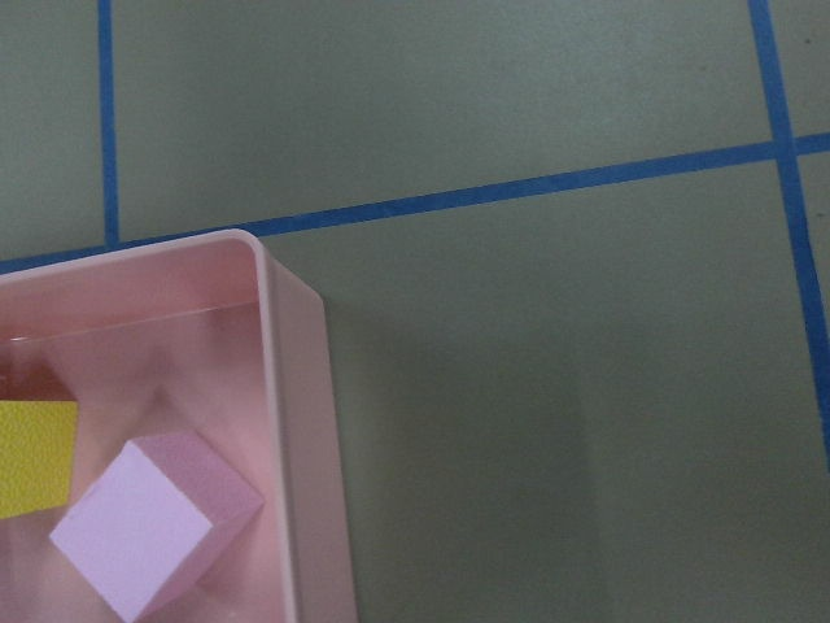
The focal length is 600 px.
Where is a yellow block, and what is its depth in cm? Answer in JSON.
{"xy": [35, 427], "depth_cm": 33.5}
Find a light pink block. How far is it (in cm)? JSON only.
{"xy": [169, 505], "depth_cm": 28.4}
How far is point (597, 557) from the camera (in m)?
0.311
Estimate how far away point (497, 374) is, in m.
0.329
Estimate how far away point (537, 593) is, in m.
0.314
